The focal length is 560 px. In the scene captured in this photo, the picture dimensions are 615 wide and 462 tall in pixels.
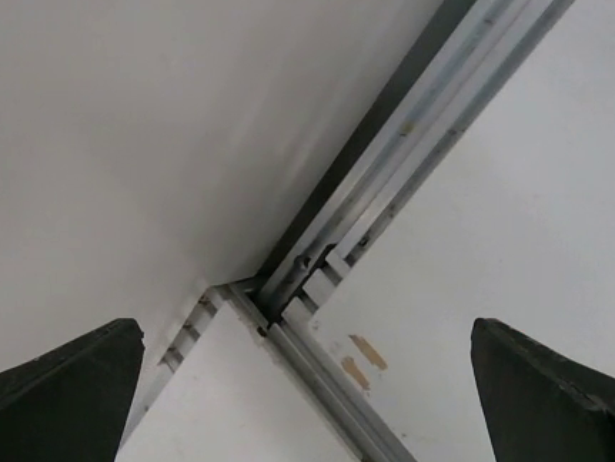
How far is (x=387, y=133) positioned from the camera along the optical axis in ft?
1.258

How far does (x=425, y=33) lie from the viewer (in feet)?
1.224

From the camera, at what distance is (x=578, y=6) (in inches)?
10.96

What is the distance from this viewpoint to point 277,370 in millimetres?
392

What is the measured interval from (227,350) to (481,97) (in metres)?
0.251

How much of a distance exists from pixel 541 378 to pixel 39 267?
0.883ft

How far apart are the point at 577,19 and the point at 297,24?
14.1 cm

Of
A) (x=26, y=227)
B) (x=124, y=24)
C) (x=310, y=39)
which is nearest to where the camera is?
(x=124, y=24)

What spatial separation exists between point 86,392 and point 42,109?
0.502 ft

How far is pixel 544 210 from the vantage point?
0.290 m

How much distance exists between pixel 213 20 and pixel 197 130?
0.210ft

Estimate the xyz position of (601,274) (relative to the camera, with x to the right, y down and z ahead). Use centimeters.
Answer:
(14.8, 2.2, 27.5)

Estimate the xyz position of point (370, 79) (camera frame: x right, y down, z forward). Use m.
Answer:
(0.042, -0.101, 0.378)

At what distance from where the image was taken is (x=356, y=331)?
35.9cm

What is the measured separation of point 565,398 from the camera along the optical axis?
0.089 metres

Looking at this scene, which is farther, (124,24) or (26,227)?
(26,227)

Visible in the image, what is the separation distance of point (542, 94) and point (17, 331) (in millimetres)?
316

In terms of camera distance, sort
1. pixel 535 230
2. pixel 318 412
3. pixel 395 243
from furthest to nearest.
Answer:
pixel 318 412
pixel 395 243
pixel 535 230

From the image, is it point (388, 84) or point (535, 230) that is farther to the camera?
point (388, 84)

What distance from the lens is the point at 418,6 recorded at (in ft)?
1.159

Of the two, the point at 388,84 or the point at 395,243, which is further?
the point at 388,84

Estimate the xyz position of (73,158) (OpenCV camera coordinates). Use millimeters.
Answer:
(-107, -33, 261)

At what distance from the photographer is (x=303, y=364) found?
39.0cm
